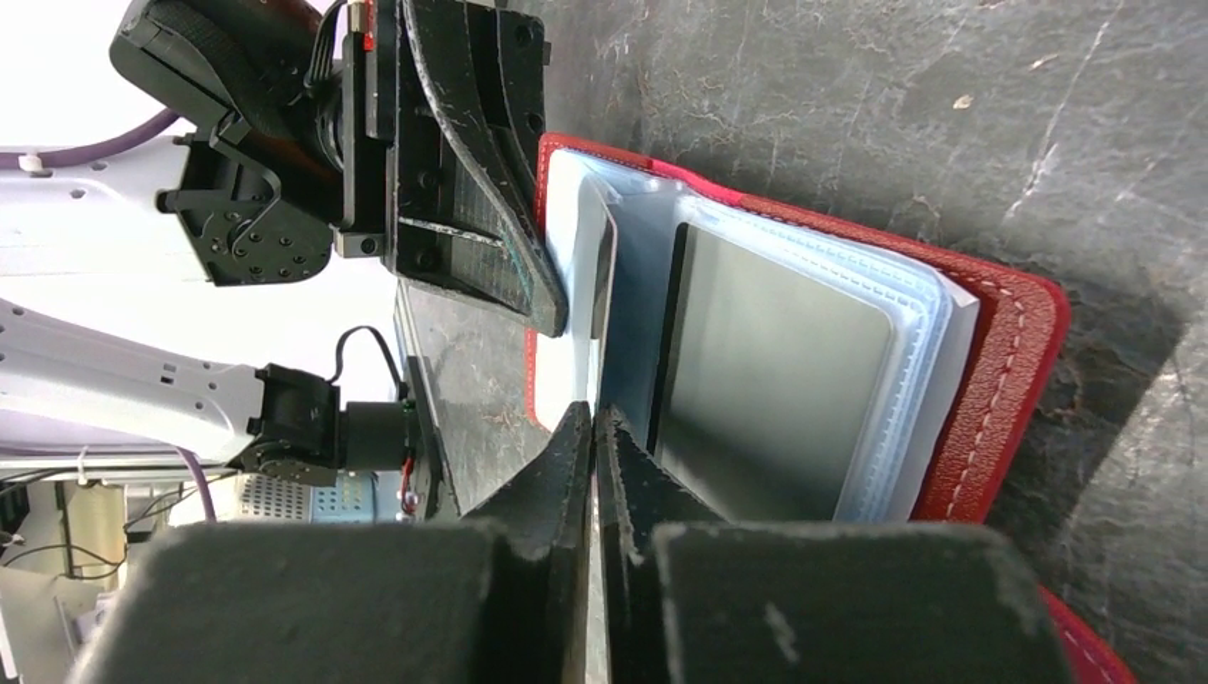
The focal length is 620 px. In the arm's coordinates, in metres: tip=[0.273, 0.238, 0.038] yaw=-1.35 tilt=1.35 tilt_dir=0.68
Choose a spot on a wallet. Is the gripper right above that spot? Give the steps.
Wallet: pixel (1017, 327)
Spot straight below the gripper: (653, 415)
Offset right in the picture ≈ 0.088 m
Offset up in the picture ≈ 0.007 m
Picture right, in the arm's axes = (cos(yaw), sin(yaw)) = (cos(-1.35), sin(-1.35)) = (0.219, -0.976)
Picture up, in the arm's axes = (-sin(yaw), cos(yaw)) = (0.976, 0.219)
Move = offset right × picture right + offset up × picture up = 0.088 × (0.219, -0.976) + 0.007 × (0.976, 0.219) = (0.026, -0.084) m
Target = tip + move = (0.273, 0.238) + (0.026, -0.084) = (0.299, 0.154) m
Distance to move = √(0.026² + (-0.084)²) = 0.088 m
Lined up (within 0.02 m)? 0.088 ≥ 0.02, so no
